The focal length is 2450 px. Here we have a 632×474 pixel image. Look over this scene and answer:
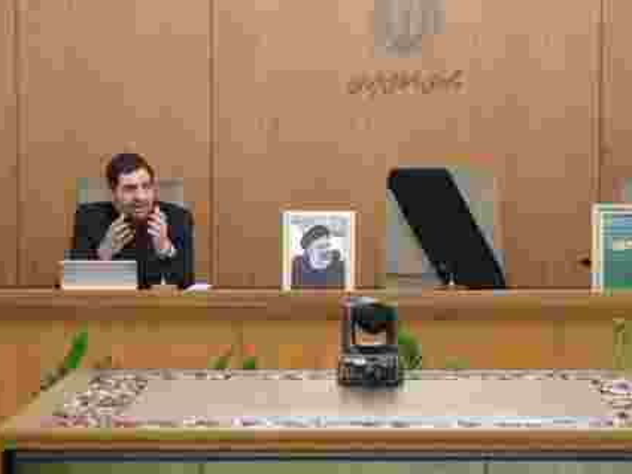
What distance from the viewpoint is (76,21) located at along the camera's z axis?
436 inches

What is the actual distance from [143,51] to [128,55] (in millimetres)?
71

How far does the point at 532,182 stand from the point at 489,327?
2.19m

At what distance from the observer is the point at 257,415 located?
4791 mm

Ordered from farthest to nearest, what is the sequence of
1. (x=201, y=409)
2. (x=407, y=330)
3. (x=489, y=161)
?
1. (x=489, y=161)
2. (x=407, y=330)
3. (x=201, y=409)

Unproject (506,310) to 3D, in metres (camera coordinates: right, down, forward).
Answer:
(0.69, 0.27, 8.88)

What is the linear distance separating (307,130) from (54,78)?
3.81ft

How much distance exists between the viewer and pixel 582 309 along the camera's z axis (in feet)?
29.1

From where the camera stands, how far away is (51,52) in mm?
11070

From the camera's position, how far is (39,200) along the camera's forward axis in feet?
36.2

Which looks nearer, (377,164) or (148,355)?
(148,355)

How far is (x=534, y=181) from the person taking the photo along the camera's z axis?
11.0 metres

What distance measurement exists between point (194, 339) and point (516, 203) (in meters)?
2.48

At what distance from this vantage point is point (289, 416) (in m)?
4.76

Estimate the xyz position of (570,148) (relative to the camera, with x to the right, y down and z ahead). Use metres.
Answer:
(1.14, -0.40, 10.98)

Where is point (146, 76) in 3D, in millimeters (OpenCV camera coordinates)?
(-760, -719, 11055)

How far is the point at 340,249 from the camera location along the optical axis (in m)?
9.18

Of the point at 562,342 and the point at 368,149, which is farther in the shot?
the point at 368,149

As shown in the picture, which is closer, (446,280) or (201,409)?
(201,409)

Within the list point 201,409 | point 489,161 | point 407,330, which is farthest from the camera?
point 489,161

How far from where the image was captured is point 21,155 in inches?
435

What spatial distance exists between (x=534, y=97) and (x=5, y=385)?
10.3 ft

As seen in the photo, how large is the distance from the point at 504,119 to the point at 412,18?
61 centimetres
